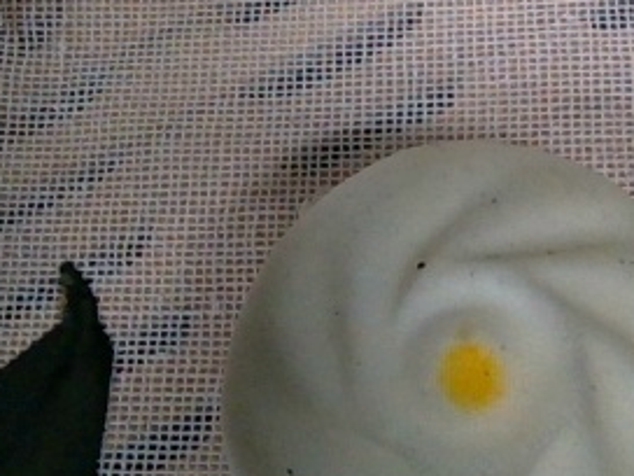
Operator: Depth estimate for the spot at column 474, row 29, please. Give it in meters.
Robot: Somewhere near 0.133 meters.
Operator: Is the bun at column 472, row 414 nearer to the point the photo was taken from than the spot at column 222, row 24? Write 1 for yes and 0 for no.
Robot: 1
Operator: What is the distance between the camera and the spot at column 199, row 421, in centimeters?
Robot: Close to 12.8 centimeters.
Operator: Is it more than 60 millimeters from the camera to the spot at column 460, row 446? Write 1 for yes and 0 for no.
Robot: 1
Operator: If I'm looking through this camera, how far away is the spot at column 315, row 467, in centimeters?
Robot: 9.3 centimeters.
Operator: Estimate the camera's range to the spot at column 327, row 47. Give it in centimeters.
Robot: Looks like 13.7 centimeters.
